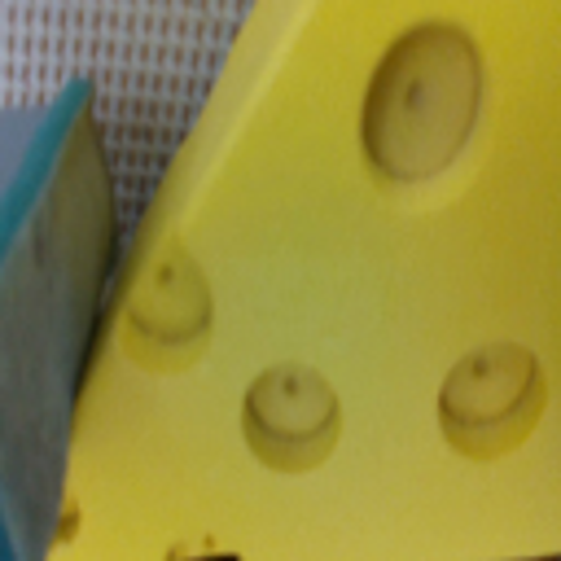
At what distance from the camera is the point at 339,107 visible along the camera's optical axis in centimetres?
5.0

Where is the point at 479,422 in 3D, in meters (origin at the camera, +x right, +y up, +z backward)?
(0.024, -0.012, -0.065)

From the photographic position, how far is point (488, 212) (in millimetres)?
54

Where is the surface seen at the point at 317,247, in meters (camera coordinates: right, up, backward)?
(0.004, 0.003, -0.054)

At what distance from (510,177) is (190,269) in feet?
0.109

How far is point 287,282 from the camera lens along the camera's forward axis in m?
0.056

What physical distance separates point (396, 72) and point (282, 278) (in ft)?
0.071

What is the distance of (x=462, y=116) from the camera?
6.1cm

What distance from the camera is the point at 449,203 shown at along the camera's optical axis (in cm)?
5.5

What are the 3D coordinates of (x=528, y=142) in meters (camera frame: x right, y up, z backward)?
(0.024, 0.010, -0.052)

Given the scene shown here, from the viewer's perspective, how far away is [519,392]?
0.209 ft

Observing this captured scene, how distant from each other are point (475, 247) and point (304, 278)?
18mm

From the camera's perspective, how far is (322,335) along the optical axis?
0.058m

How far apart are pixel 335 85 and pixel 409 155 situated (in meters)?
0.014

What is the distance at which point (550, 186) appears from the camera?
0.053m

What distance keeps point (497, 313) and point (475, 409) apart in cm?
1.2

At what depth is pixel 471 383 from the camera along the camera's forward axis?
0.064 metres
